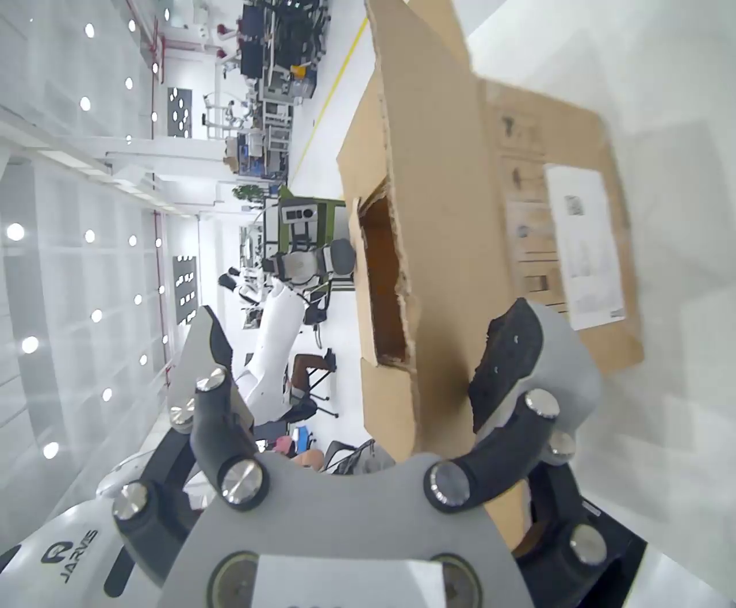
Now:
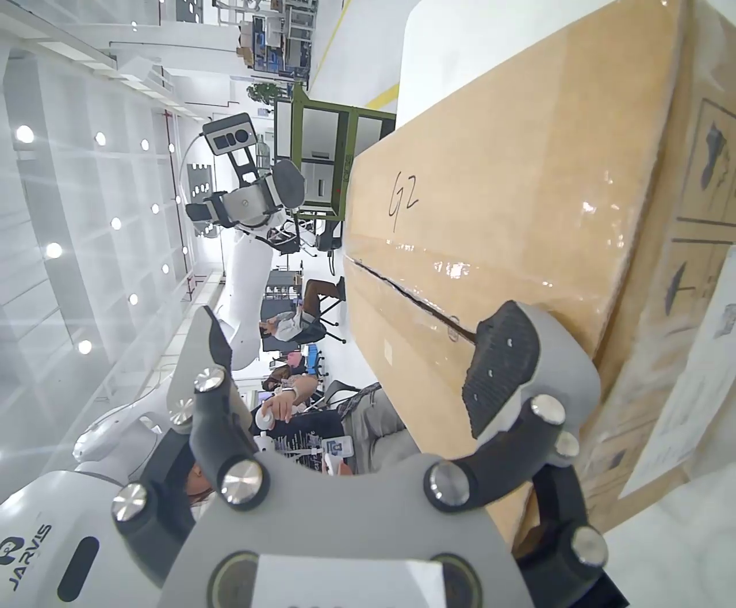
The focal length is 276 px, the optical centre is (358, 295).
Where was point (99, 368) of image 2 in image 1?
[64, 475]
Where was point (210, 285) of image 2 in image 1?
hidden
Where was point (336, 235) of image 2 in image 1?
[321, 307]
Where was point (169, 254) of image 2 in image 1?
[149, 345]
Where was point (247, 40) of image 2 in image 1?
[233, 151]
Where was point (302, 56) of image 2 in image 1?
[281, 163]
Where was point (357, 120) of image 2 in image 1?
[334, 209]
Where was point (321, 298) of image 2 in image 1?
[309, 372]
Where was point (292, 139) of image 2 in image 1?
[279, 227]
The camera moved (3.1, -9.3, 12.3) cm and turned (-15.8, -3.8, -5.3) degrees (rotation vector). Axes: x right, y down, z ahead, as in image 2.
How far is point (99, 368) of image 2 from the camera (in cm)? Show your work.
Match in image 1: (64, 475)
Lens distortion: too large to triangulate
Depth ≈ 424.3 cm
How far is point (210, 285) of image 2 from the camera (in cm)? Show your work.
Match in image 1: hidden, so can't triangulate
Depth ≈ 625.3 cm
